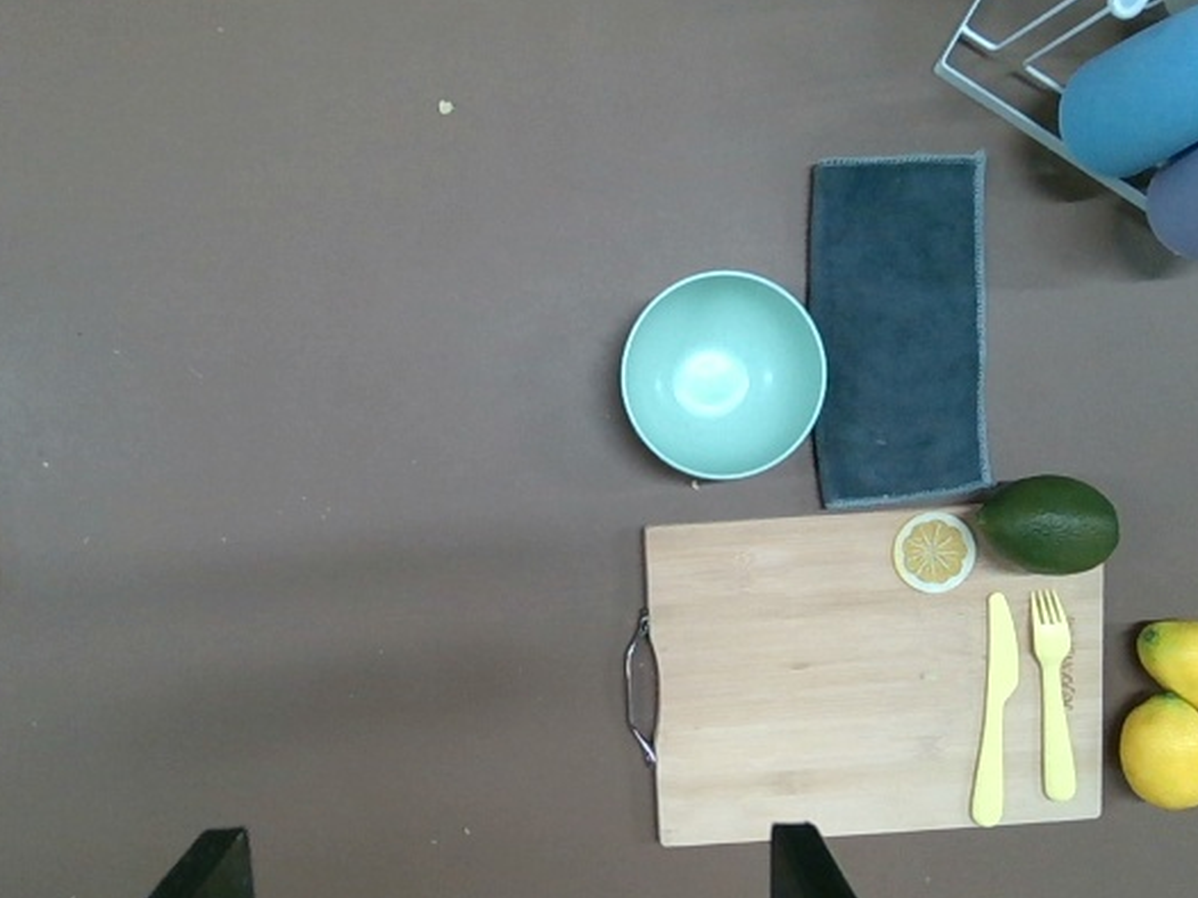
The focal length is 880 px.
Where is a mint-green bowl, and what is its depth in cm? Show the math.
Pixel: (727, 354)
Edges: (724, 272), (724, 477)
Apparent span = 477 - 272 = 205 px
Actual span ~ 13.3 cm
Depth = focal length * actual span / apparent span = 880 * 13.3 / 205 = 57.1 cm
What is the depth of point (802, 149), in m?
0.605
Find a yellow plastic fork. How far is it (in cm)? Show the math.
Pixel: (1051, 623)
Edges: (1049, 590), (1058, 800)
Apparent span = sqrt((1058 - 1049)**2 + (800 - 590)**2) = 210 px
Actual span ~ 15.6 cm
Depth = focal length * actual span / apparent span = 880 * 15.6 / 210 = 65.4 cm
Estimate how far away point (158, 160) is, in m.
0.599
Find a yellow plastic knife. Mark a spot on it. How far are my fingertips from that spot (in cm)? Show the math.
Where the fingertips would meet: at (514, 839), depth ~ 16.4 cm
Yellow plastic knife: at (1000, 616), depth ~ 62.8 cm
Forward = object depth - fingertip depth = 62.8 - 16.4 = 46.4 cm
Right of the fingertips ~ 31.8 cm
Down from the fingertips ~ 1.0 cm
Total distance = sqrt(forward**2 + right**2 + down**2) = sqrt(46.4**2 + 31.8**2 + 1.0**2) = 56.3 cm
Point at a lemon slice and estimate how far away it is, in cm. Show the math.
Pixel: (934, 554)
Edges: (893, 551), (975, 551)
Apparent span = 975 - 893 = 82 px
Actual span ~ 5.9 cm
Depth = focal length * actual span / apparent span = 880 * 5.9 / 82 = 63.3 cm
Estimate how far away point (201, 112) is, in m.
0.596
